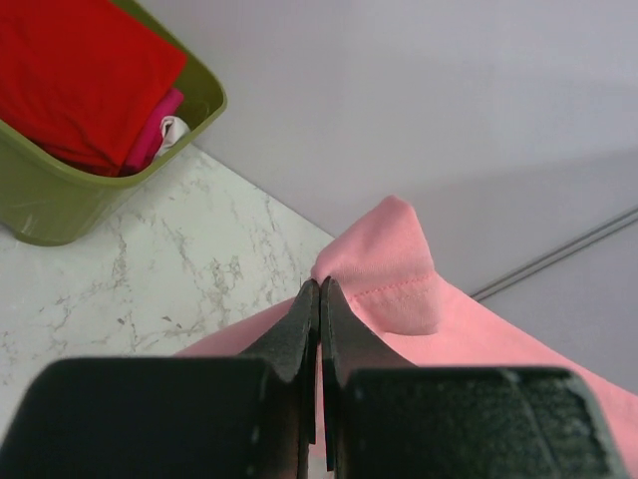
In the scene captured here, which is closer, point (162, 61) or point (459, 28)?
point (162, 61)

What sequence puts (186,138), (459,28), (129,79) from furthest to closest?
(459,28) → (186,138) → (129,79)

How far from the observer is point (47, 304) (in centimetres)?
45.0

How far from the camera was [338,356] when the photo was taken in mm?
77

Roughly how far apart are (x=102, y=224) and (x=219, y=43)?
358 mm

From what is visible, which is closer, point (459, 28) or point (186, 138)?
point (186, 138)

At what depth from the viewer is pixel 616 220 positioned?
940 mm

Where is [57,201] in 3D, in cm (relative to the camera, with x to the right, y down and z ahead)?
(-28.2, -4.2, 40.7)

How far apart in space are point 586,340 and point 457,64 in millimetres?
681

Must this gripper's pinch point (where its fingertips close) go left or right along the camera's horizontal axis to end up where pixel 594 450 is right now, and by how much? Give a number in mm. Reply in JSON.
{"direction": "right", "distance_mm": 22}

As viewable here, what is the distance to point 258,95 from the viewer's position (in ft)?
2.382

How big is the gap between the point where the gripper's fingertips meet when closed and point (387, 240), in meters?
0.037

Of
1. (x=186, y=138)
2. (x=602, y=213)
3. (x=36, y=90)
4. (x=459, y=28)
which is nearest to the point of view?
(x=36, y=90)

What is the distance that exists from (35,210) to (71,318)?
13.3 centimetres

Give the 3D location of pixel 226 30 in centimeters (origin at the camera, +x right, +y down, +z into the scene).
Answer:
(-16.3, -35.0, 64.5)

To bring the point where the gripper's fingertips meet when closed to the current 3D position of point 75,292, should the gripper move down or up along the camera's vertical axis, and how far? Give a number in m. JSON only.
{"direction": "down", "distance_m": 0.046}

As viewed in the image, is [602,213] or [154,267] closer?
[154,267]

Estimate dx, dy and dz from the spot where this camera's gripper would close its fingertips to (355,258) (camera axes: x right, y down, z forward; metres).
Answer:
(0.014, -0.011, 0.009)

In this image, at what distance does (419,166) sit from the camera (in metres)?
0.838

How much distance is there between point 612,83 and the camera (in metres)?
0.711

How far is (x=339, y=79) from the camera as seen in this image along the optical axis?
0.703m

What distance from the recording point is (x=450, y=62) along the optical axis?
2.236 ft

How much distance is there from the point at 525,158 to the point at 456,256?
12.61 inches

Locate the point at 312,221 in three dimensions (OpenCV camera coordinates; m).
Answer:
(-0.030, -0.048, 0.953)

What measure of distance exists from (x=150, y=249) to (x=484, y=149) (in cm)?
66.8

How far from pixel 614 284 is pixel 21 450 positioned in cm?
111.3

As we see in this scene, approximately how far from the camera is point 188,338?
555mm
